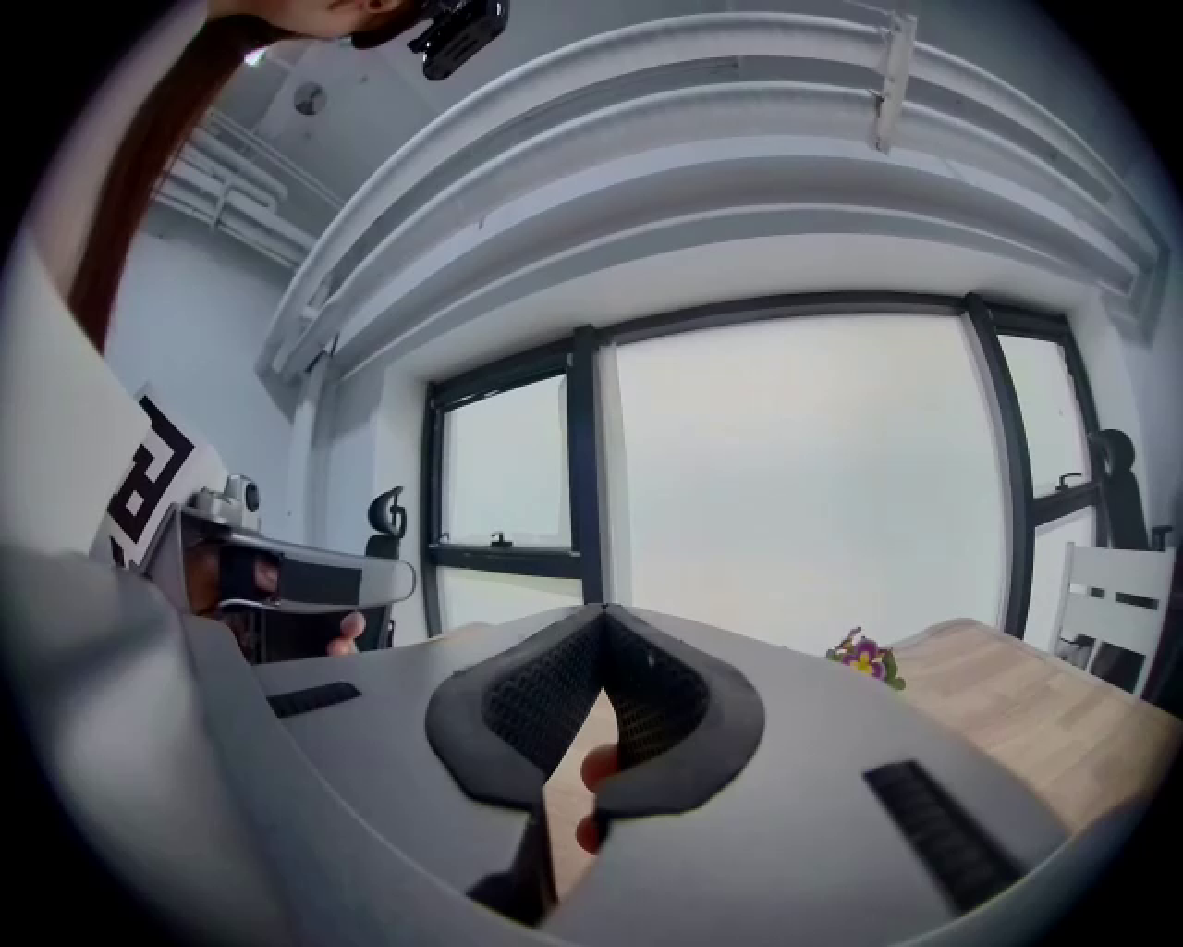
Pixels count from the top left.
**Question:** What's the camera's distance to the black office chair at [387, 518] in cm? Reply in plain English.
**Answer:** Somewhere near 77.0 cm.

